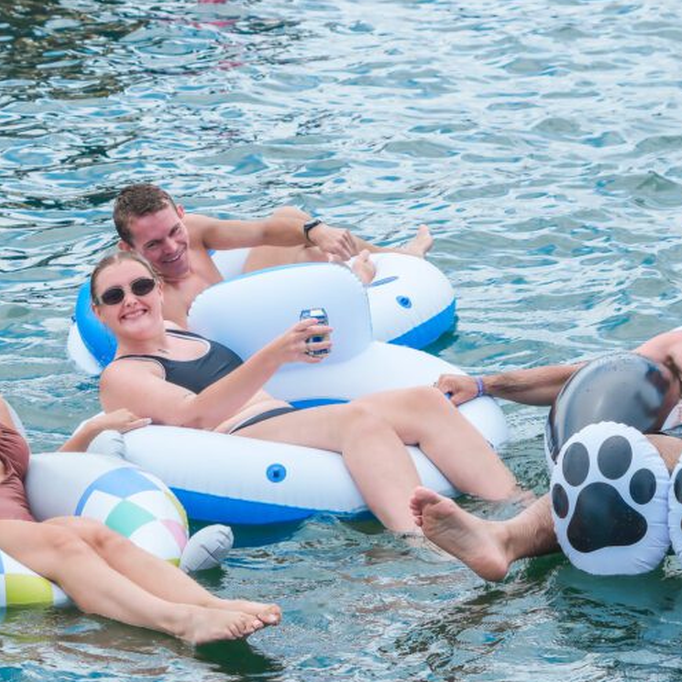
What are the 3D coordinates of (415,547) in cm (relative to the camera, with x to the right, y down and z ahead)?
(27, 75, 1078)

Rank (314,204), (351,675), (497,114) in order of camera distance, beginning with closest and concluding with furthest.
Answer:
1. (351,675)
2. (314,204)
3. (497,114)

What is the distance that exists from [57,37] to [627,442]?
1814 centimetres

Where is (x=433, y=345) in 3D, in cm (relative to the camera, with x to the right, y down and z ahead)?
(49, 3, 1560)

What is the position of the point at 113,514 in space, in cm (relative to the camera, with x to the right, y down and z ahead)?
(-80, 61, 1048)

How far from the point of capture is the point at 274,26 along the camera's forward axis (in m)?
28.7

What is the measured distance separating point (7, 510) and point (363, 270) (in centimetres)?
533

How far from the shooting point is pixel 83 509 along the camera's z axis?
10.6m

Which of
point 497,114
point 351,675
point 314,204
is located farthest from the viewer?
point 497,114

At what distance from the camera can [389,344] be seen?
13738 mm

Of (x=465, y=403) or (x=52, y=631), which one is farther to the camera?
(x=465, y=403)

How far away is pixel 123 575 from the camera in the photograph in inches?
383

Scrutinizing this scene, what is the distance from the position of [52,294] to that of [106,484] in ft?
21.4

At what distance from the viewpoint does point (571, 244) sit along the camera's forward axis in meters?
18.4

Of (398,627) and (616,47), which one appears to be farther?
(616,47)

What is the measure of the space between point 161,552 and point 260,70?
1596 cm

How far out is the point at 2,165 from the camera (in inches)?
835

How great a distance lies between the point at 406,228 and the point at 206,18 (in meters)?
10.4

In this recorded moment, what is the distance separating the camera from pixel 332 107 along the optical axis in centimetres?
2404

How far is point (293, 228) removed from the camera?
47.6 feet

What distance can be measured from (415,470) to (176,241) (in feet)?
8.50

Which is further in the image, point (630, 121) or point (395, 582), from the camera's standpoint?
point (630, 121)

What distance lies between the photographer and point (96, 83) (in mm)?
25042
